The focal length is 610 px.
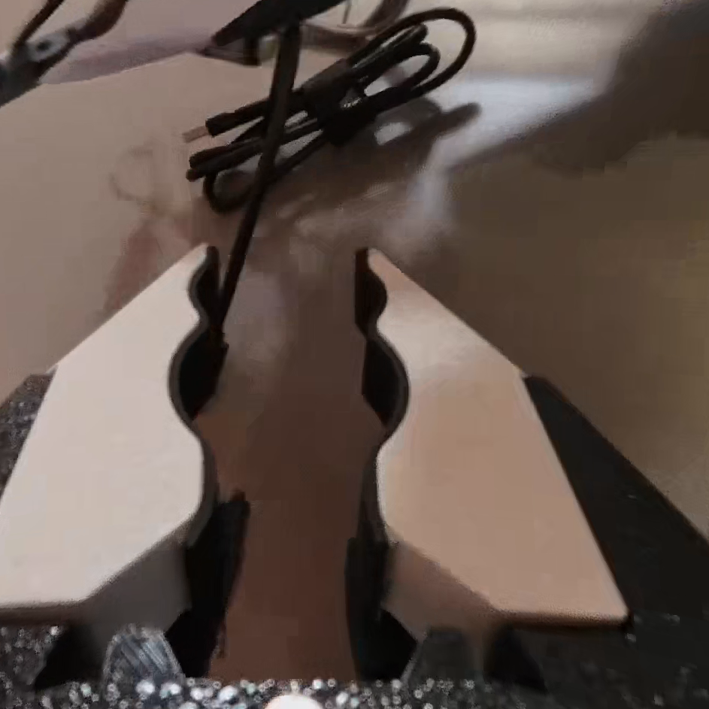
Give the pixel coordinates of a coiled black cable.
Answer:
[340, 92]

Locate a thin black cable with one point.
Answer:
(258, 201)

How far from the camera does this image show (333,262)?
23.0 centimetres

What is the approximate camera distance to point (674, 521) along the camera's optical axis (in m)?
0.078

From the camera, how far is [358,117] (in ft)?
0.805

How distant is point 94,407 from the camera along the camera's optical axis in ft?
0.276

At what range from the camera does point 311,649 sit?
0.558 ft

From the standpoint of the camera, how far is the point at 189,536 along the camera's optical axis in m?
0.070

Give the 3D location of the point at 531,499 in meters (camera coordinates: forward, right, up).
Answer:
(0.079, 0.021, -0.018)

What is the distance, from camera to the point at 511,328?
0.656 feet

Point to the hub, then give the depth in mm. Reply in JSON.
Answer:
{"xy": [4, 80], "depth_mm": 172}

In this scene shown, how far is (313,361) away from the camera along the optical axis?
212 mm

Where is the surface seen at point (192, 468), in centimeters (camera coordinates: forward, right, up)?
(7.8, -2.1, -1.5)
